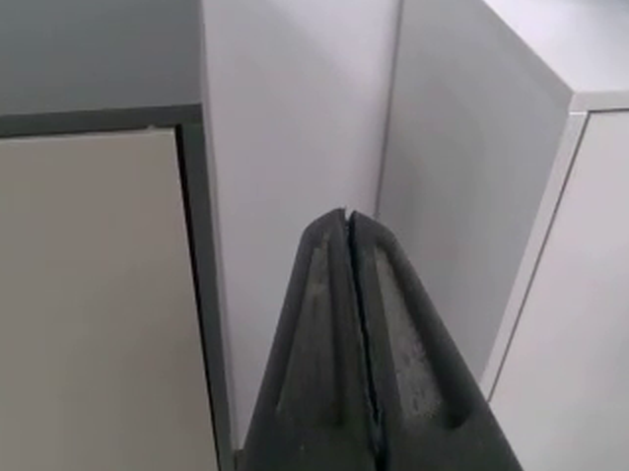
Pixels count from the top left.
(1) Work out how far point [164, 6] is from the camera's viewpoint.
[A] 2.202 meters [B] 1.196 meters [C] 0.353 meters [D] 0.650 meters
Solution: C
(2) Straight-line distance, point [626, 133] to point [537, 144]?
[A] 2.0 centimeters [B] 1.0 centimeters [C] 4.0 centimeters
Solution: C
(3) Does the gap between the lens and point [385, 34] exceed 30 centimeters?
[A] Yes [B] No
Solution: A
